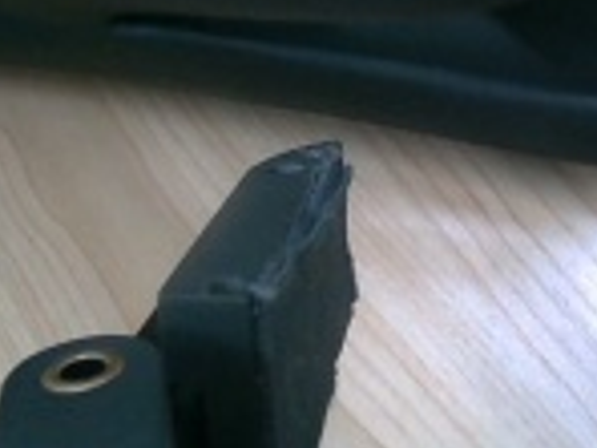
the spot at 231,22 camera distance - 17.9 cm.
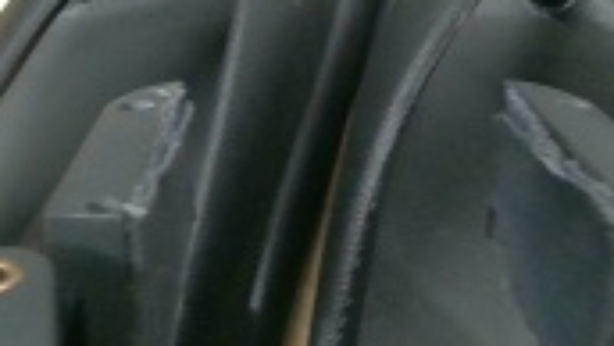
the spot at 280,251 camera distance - 16.1 cm.
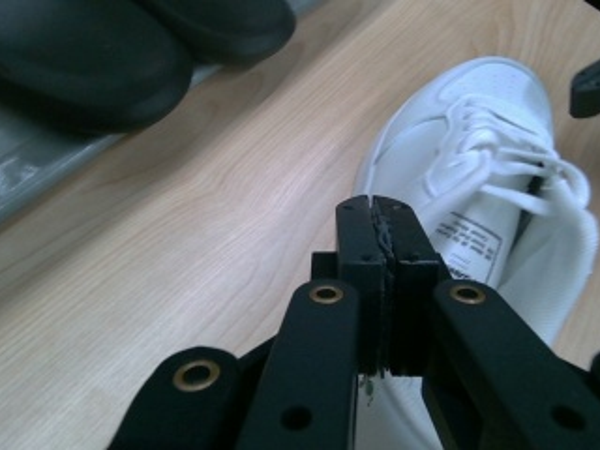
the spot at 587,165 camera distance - 31.1 cm.
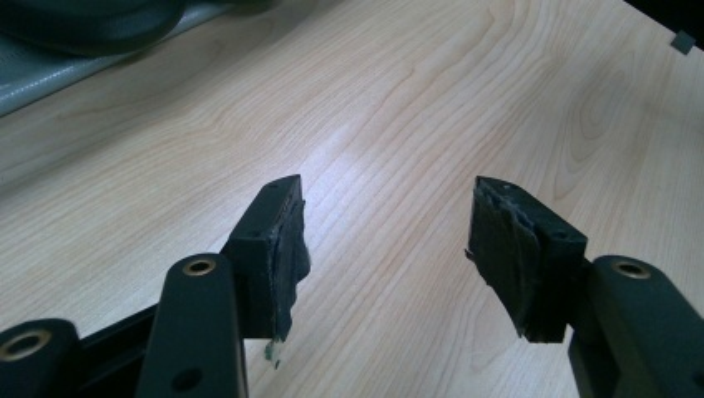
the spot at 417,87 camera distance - 24.8 cm.
